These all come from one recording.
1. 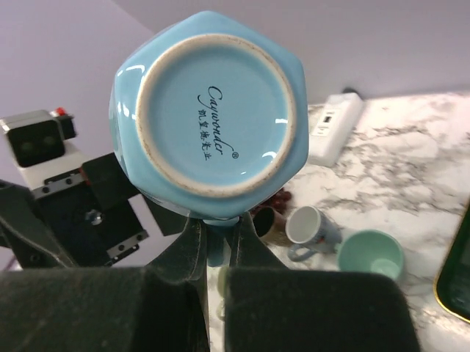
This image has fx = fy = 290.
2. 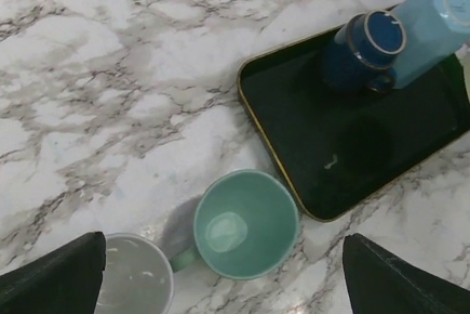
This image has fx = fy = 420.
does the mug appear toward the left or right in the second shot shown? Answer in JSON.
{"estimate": "right"}
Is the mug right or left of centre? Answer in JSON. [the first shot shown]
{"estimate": "right"}
